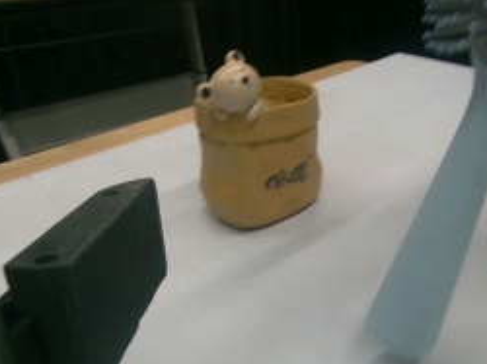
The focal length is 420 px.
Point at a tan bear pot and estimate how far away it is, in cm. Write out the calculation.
Location: (260, 178)
Opposite edges: (202, 158), (317, 148)
Apparent size = sqrt((317 - 202)^2 + (158 - 148)^2) = 115 px
Actual size ≈ 7.3 cm
Depth = focal length * actual size / apparent size = 420 * 7.3 / 115 = 26.7 cm
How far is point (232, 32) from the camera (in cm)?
176.6
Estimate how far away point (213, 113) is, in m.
0.24
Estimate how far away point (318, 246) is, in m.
0.26
